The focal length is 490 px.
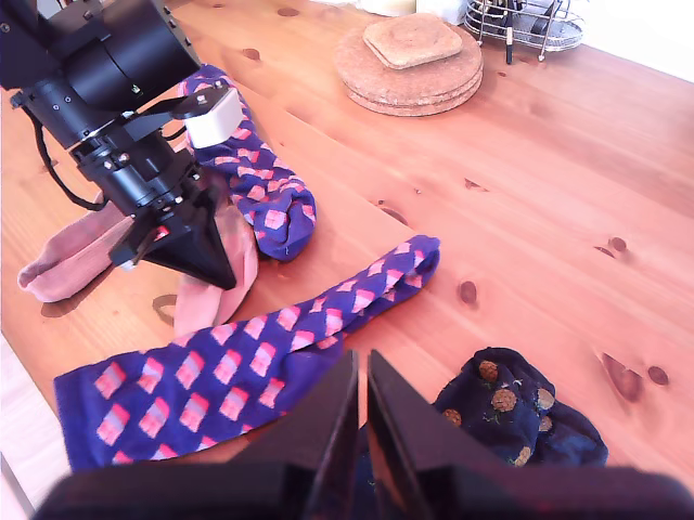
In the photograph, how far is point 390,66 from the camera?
0.581 metres

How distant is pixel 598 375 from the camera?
0.367 meters

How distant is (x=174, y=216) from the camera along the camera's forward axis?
35.4cm

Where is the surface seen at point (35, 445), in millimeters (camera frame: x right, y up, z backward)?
(-226, -130, -348)

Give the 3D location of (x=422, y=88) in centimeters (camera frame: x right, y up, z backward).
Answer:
(7.9, 20.2, -56.9)

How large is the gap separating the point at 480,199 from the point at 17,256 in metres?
0.445

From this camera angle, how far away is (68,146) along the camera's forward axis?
33.4 cm

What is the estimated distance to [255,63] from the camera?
2.203 feet

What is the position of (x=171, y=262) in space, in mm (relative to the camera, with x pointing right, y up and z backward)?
(-144, 0, -389)

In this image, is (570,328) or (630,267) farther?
(630,267)

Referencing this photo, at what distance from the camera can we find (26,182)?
1.733 feet

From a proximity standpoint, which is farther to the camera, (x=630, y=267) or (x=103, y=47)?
(x=630, y=267)

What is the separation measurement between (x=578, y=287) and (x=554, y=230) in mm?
67

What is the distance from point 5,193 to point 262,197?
0.953ft

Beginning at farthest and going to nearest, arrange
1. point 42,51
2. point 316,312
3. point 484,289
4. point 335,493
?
point 484,289 → point 316,312 → point 42,51 → point 335,493

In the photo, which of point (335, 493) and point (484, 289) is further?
point (484, 289)

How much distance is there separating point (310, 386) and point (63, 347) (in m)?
0.209

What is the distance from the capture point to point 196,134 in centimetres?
33.3

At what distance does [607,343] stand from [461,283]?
12.1cm

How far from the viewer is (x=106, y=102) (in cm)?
31.6

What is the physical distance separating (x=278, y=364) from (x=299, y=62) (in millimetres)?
468

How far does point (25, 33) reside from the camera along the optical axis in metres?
0.265

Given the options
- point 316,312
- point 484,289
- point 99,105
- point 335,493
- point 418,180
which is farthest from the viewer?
point 418,180
